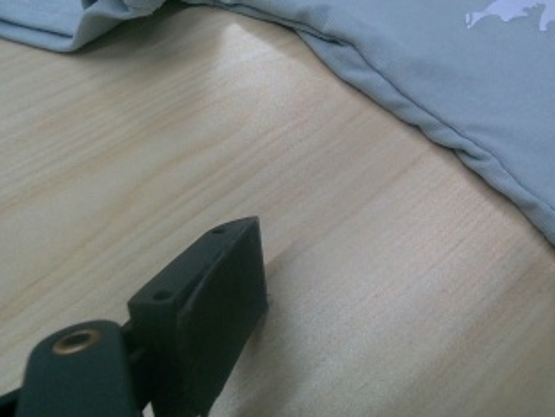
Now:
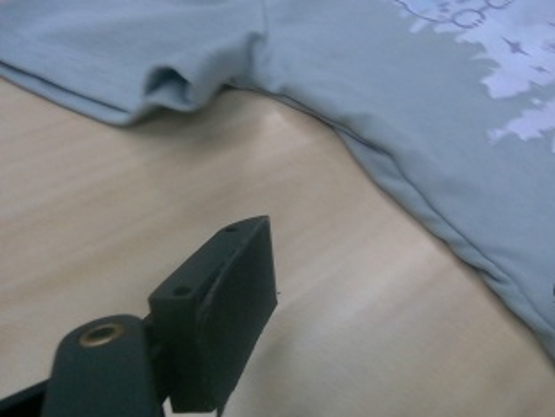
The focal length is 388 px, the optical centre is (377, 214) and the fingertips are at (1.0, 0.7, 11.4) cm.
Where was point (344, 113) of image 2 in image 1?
[300, 7]
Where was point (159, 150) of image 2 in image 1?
[114, 72]
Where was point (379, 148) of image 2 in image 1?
[341, 40]
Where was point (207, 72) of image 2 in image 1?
out of view
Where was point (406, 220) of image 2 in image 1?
[374, 110]
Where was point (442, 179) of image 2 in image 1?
[410, 62]
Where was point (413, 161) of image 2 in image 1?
[377, 47]
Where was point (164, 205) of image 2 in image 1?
[120, 123]
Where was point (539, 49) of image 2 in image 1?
out of view
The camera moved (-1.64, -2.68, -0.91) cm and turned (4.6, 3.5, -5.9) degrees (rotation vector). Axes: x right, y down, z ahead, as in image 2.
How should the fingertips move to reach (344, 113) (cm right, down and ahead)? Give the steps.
In image 1: (300, 7)
Lens distortion: small
Corrected for the turn = (300, 7) rotated by (-4.6, -3.5, 5.9) degrees = (298, 35)
Disparity in y = 35 - 113 = -78 px
Pixels from centre = 35 - 214 = -179 px
Depth = (focal length * move down - pixels from centre * move ahead) / disparity = (388 * (-2.68) - (-179) * (-0.91)) / (-78) = (-1039.84 - 162.89) / (-78) = -1202.73 / (-78) = 15.4 cm
Right of the camera = (x - centre x) * depth / focal length = (344 - 377) * 15.4 / 388 = -1.3 cm
Down from the camera = (y - centre y) * depth / focal length = (113 - 214) * 15.4 / 388 = -4.0 cm
Offset = (right, down, depth) - fingertips = (-1.3, -4.0, 15.4) - (1.0, 0.7, 11.4) = (-2.3, -4.7, 4.0) cm
Between the fingers? no
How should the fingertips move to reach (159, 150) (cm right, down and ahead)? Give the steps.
In image 1: (114, 72)
Lens distortion: small
Corrected for the turn = (114, 72) rotated by (-4.6, -3.5, 5.9) degrees = (101, 74)
Disparity in y = 74 - 150 = -76 px
Pixels from centre = 74 - 214 = -140 px
Depth = (focal length * move down - pixels from centre * move ahead) / disparity = (388 * (-2.68) - (-140) * (-0.91)) / (-76) = (-1039.84 - 127.4) / (-76) = -1167.24 / (-76) = 15.4 cm
Right of the camera ~ -8.8 cm
Down from the camera ~ -2.5 cm
Offset = (right, down, depth) - fingertips = (-8.8, -2.5, 15.4) - (1.0, 0.7, 11.4) = (-9.8, -3.2, 4.0) cm
Between the fingers? no
